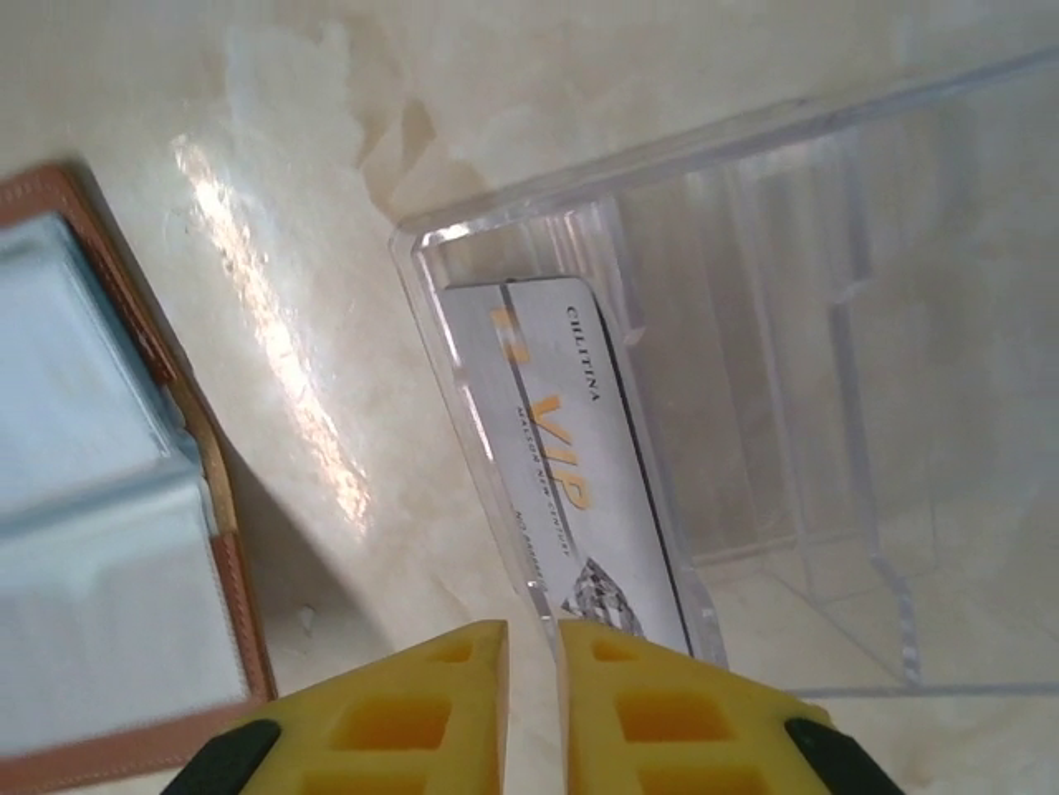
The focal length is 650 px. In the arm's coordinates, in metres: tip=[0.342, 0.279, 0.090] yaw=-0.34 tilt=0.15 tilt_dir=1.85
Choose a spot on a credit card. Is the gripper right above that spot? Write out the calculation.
Credit card: at (571, 446)
Spot straight below the gripper: (552, 490)
Gap right in the picture ≈ 0.004 m
Gap up in the picture ≈ 0.012 m
Picture right, in the arm's axes = (cos(yaw), sin(yaw)) = (cos(-0.34), sin(-0.34)) = (0.943, -0.333)
Picture up, in the arm's axes = (-sin(yaw), cos(yaw)) = (0.333, 0.943)
Move = gap right × picture right + gap up × picture up = 0.004 × (0.943, -0.333) + 0.012 × (0.333, 0.943) = (0.008, 0.010) m
Goal = tip + move = (0.342, 0.279) + (0.008, 0.010) = (0.350, 0.289) m
Length of the move = √(0.008² + 0.010²) = 0.013 m
Lined up (within 0.02 m)? 0.013 < 0.02, so yes
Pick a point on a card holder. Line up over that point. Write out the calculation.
Card holder: at (100, 549)
Spot straight below the gripper: (552, 490)
Gap right in the picture ≈ -0.126 m
Gap up in the picture ≈ -0.033 m
Picture right, in the arm's axes = (cos(yaw), sin(yaw)) = (cos(-0.34), sin(-0.34)) = (0.943, -0.333)
Picture up, in the arm's axes = (-sin(yaw), cos(yaw)) = (0.333, 0.943)
Move = gap right × picture right + gap up × picture up = -0.126 × (0.943, -0.333) + (-0.033) × (0.333, 0.943) = (-0.130, 0.011) m
Goal = tip + move = (0.342, 0.279) + (-0.130, 0.011) = (0.212, 0.290) m
Length of the move = √((-0.130)² + 0.011²) = 0.130 m
Already lined up (within 0.02 m)? 0.130 ≥ 0.02, so no
